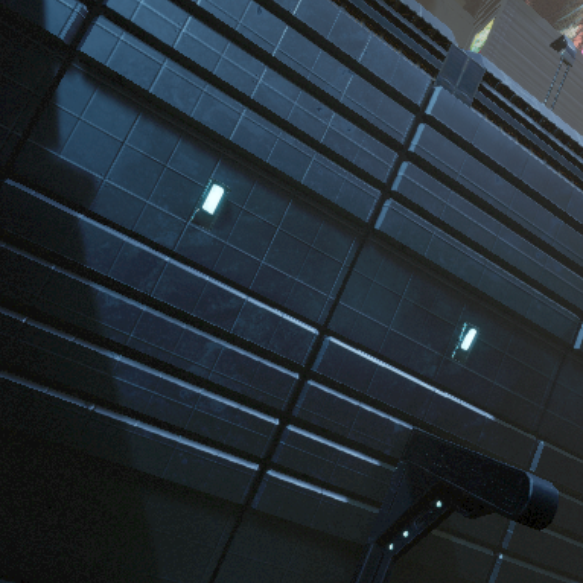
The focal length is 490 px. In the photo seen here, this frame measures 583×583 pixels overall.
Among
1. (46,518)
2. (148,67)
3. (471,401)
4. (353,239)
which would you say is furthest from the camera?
(471,401)

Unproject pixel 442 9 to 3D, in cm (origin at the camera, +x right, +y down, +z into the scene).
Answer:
(843, -1535, 2747)

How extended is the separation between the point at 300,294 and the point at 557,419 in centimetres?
722

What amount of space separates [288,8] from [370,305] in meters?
5.90

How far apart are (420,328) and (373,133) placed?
4.20 meters

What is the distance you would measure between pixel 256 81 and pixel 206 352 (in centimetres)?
512

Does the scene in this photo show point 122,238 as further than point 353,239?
No

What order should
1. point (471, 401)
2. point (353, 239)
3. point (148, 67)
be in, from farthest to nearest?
point (471, 401) → point (353, 239) → point (148, 67)

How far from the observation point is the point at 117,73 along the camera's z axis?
8.98 meters

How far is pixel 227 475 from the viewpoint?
29.2 ft

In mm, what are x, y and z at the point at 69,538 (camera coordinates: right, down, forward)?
(-3724, 4209, 8376)

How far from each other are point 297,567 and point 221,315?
521 cm

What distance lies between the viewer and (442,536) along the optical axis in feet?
32.6

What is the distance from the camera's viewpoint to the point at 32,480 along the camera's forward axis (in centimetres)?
832

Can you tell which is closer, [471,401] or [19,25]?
[19,25]

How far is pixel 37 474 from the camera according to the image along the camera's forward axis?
329 inches

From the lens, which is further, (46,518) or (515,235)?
(515,235)

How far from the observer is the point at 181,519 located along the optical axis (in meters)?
8.83

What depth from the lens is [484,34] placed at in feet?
156

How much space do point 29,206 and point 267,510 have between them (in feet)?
21.8

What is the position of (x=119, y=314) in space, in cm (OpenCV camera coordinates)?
(-287, 43, 866)

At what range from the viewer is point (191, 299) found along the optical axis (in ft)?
29.5

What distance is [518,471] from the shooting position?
6.75m
